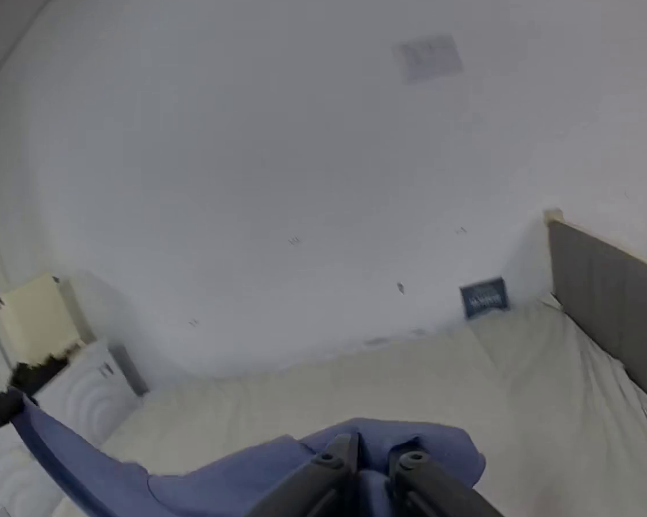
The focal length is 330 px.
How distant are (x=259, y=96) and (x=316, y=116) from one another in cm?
24.1

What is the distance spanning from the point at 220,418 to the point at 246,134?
104.2 centimetres

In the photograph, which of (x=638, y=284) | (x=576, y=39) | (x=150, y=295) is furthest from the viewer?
(x=150, y=295)

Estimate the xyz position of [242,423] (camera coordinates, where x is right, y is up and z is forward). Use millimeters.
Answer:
(-288, -535, 975)

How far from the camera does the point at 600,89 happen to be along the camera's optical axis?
0.83 meters

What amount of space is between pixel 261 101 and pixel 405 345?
3.452ft

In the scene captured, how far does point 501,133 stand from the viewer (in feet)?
3.24

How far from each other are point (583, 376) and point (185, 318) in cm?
157.4

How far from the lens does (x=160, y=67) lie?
3.879ft

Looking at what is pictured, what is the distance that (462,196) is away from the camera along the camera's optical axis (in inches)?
42.28

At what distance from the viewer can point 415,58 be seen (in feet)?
3.26

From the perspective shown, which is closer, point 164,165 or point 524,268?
point 524,268

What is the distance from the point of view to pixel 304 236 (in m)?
1.24

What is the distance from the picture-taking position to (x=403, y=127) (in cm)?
106.5

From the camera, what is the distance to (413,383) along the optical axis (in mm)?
882

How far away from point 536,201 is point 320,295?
903 mm

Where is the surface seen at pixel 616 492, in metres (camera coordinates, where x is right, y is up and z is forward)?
(0.482, -0.390, 0.290)

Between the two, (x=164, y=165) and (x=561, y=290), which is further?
(x=164, y=165)

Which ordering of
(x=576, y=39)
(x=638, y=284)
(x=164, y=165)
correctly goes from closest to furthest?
(x=638, y=284) → (x=576, y=39) → (x=164, y=165)

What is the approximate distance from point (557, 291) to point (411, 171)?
67.1 centimetres

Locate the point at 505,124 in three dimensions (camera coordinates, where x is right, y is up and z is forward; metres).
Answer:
(0.618, 0.497, 0.973)

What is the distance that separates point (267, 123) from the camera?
116.3cm
